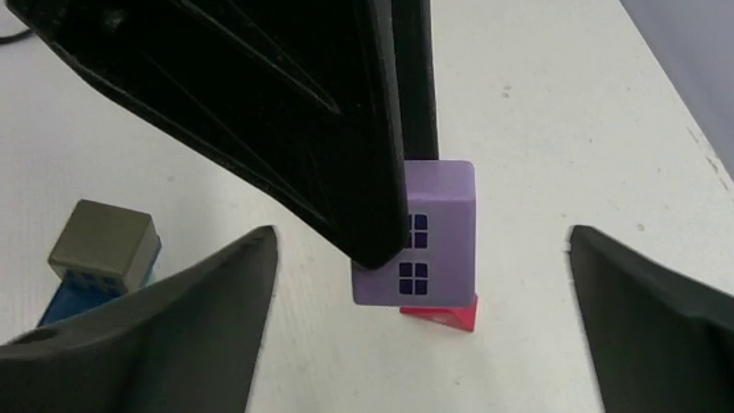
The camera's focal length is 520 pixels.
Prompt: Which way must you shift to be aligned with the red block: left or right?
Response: Right.

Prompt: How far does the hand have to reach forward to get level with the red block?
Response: Around 70 mm.

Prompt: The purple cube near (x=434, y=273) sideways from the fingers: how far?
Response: Right: 2 mm.

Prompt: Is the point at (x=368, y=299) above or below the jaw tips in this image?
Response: Below.

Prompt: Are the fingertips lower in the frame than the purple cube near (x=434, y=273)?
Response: No.

